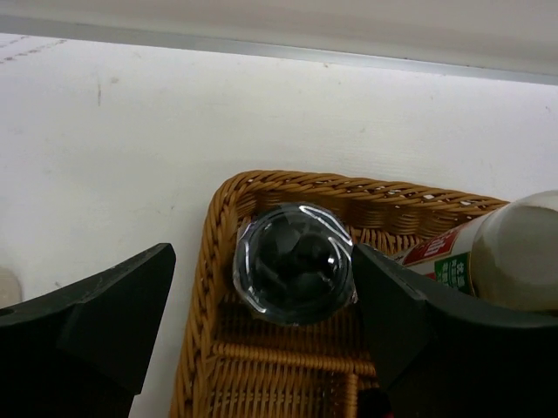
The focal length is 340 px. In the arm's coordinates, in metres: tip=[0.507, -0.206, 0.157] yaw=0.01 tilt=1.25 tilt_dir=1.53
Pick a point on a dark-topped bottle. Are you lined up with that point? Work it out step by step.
Dark-topped bottle: at (295, 263)
Spot straight below the gripper: (258, 260)
Gap right in the image ~ 0.018 m
Gap up in the image ~ -0.002 m
Image right, in the arm's axes = (cos(yaw), sin(yaw)) = (cos(0.01), sin(0.01)) = (1.000, 0.010)
Image up, in the arm's axes = (-sin(yaw), cos(yaw)) = (-0.010, 1.000)
Move = gap right * image right + gap up * image up = 0.018 * (1.000, 0.010) + (-0.002) * (-0.010, 1.000) = (0.018, -0.002) m
New position = tip + move = (0.507, -0.206) + (0.018, -0.002) = (0.525, -0.208) m
Distance to move = sqrt(0.018**2 + (-0.002)**2) = 0.018 m
Lined up (within 0.02 m)? 0.018 < 0.02, so yes
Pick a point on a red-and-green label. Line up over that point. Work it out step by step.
Red-and-green label: at (452, 272)
Spot straight below the gripper: (258, 260)
Gap right in the image ~ 0.080 m
Gap up in the image ~ -0.011 m
Image right, in the arm's axes = (cos(yaw), sin(yaw)) = (cos(0.01), sin(0.01)) = (1.000, 0.010)
Image up, in the arm's axes = (-sin(yaw), cos(yaw)) = (-0.010, 1.000)
Move = gap right * image right + gap up * image up = 0.080 * (1.000, 0.010) + (-0.011) * (-0.010, 1.000) = (0.080, -0.010) m
New position = tip + move = (0.507, -0.206) + (0.080, -0.010) = (0.587, -0.216) m
Distance to move = sqrt(0.080**2 + (-0.010)**2) = 0.081 m
Lined up to begin with (within 0.02 m)? 0.081 >= 0.02, so no
